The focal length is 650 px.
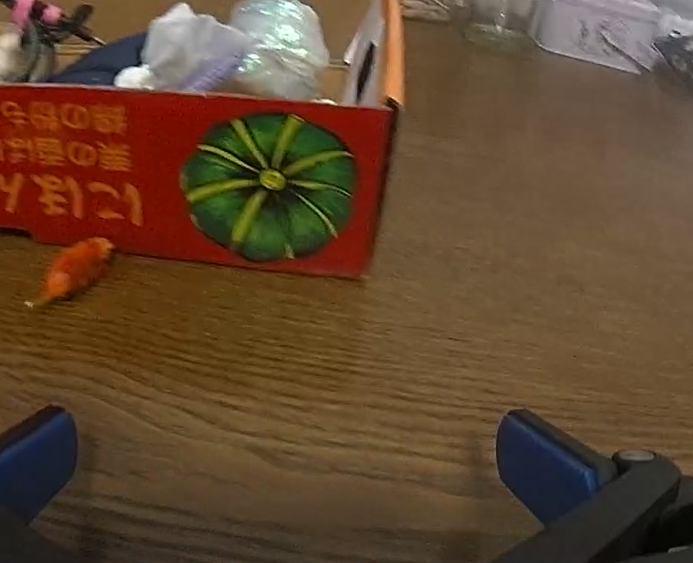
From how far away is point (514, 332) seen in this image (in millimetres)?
231

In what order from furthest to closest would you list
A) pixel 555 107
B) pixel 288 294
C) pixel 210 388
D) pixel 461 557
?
pixel 555 107 > pixel 288 294 > pixel 210 388 > pixel 461 557

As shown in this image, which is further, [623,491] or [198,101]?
[198,101]

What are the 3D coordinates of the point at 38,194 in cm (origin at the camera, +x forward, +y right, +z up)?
(22.3, -11.6, 3.2)

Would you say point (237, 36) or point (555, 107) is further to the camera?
point (555, 107)

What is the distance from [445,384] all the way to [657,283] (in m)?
0.126

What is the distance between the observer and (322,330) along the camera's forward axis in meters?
0.221

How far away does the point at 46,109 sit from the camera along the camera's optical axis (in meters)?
0.198

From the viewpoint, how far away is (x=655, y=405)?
208 millimetres

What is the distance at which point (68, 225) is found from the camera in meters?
0.231

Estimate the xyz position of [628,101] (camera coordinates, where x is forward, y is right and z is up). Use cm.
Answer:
(45.3, 22.0, 13.6)

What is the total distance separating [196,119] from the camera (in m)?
0.200

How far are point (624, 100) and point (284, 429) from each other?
0.398 meters

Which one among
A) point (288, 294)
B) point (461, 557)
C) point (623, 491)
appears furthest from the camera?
point (288, 294)

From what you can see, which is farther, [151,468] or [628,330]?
[628,330]

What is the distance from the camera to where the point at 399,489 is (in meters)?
0.174

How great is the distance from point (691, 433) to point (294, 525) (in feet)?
0.459

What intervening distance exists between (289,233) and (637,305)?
147 millimetres

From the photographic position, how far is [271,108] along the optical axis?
0.198 metres

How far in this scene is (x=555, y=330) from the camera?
23.4 centimetres

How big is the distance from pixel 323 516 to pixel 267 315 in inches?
3.20

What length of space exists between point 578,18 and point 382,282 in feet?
1.298

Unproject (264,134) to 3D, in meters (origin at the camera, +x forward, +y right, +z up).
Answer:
(0.204, -0.026, 0.047)
